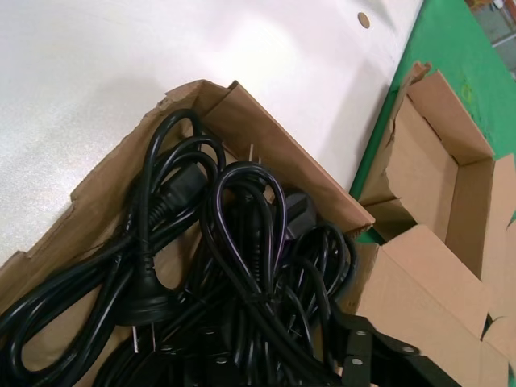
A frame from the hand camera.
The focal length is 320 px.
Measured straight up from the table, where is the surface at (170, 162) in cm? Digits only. 3
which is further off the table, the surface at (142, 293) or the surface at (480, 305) surface at (480, 305)
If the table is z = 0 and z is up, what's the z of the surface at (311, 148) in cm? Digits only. 0
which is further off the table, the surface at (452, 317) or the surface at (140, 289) surface at (452, 317)
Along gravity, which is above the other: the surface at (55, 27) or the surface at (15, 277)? surface at (15, 277)
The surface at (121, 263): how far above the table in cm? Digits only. 2
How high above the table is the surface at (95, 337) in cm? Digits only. 3
